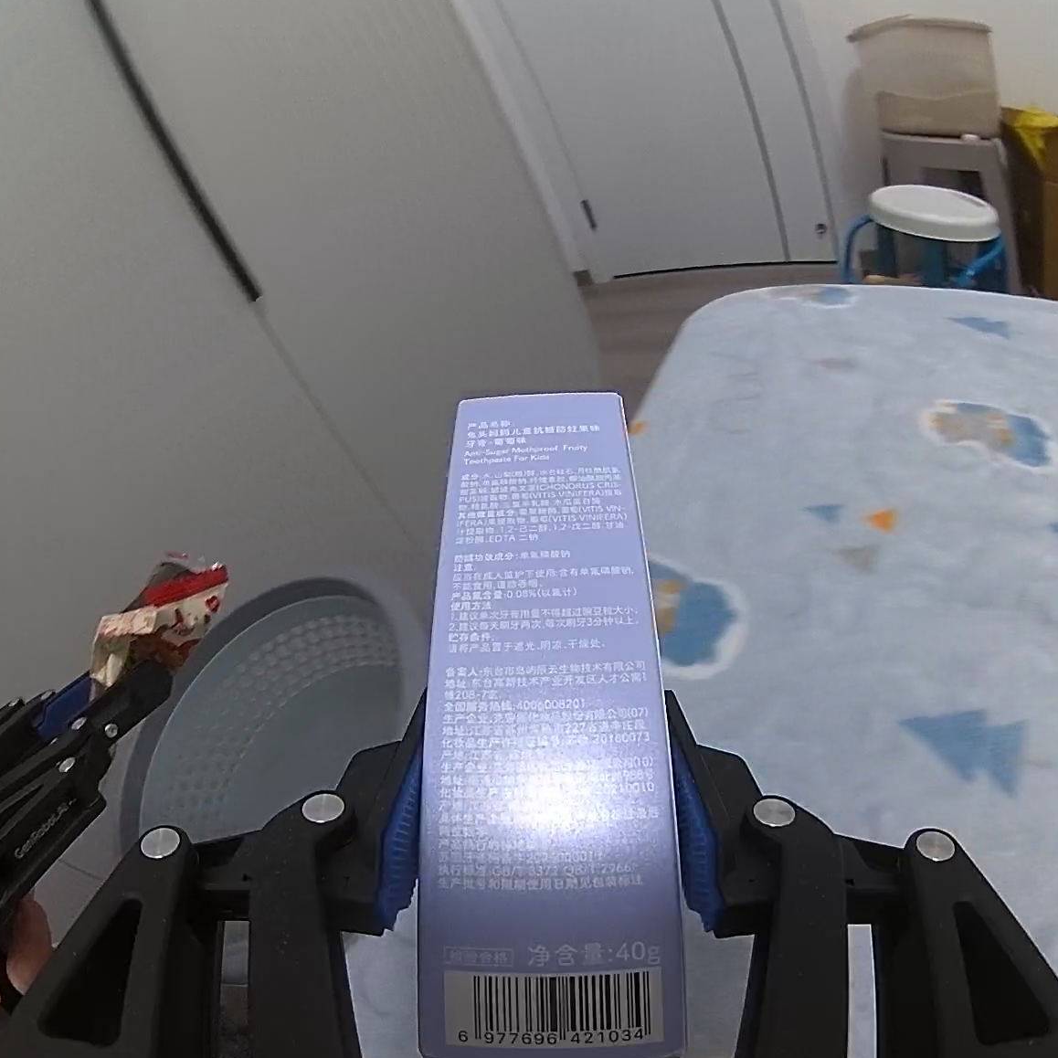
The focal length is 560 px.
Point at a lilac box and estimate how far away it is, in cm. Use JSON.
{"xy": [550, 860], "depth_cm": 8.1}
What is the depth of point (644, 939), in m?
0.072
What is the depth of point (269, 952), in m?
0.048
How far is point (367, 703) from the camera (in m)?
0.429
